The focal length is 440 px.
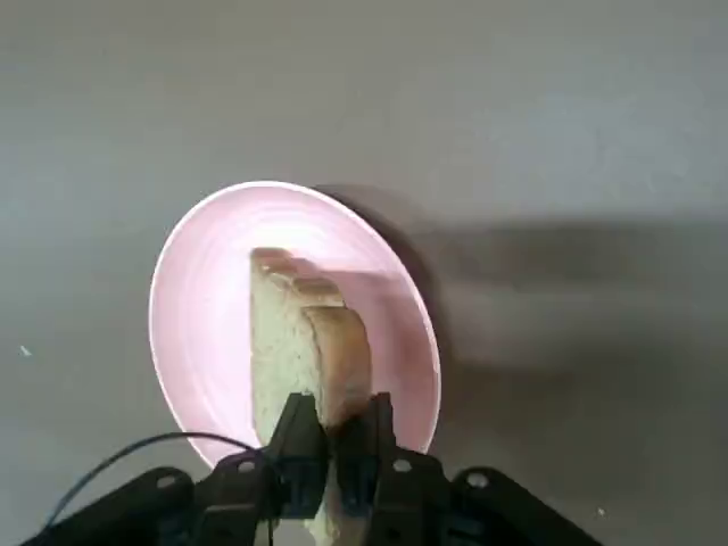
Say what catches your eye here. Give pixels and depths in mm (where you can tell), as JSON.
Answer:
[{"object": "tan toast slice", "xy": [303, 340]}, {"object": "pink plate", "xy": [199, 307], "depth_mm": 295}]

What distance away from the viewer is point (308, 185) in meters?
0.26

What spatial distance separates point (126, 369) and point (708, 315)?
1.268ft

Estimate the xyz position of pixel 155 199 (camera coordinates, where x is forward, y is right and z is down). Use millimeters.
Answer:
(311, -151, -55)

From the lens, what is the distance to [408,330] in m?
0.23

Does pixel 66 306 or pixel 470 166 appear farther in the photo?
pixel 66 306

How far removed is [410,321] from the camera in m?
0.23

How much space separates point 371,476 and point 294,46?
0.23m

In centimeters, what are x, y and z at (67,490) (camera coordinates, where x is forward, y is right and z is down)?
(43.1, -29.6, 21.1)

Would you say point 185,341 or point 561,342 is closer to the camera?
point 561,342

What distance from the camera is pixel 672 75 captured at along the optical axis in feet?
0.58

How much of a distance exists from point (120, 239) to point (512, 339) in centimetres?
29.2

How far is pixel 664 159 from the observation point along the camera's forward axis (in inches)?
7.14

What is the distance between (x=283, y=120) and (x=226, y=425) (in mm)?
206

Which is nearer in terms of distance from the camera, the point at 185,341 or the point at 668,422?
the point at 668,422

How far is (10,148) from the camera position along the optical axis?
374mm

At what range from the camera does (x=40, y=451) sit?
43.9cm

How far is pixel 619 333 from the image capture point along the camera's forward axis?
0.20 metres
